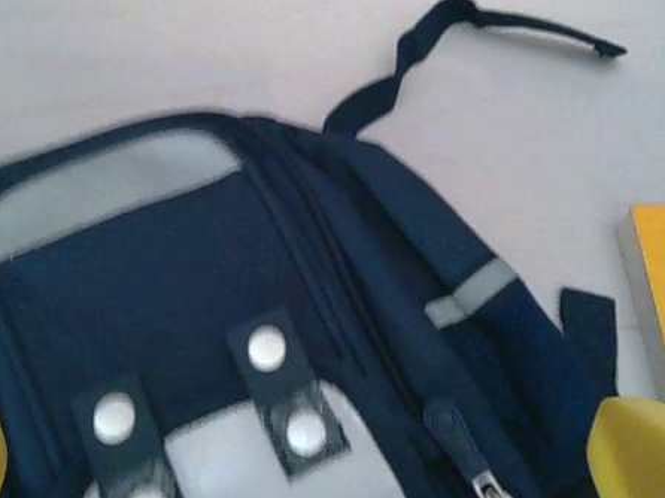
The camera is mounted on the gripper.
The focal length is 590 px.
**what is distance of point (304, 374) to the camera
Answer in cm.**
21.5 centimeters

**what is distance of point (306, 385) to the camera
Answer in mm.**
214 millimeters

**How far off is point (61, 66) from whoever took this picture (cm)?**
36.3 centimeters

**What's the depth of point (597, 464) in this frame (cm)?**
9.9 centimeters

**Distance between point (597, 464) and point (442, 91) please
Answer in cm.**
28.9 centimeters

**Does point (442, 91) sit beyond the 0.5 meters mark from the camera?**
no

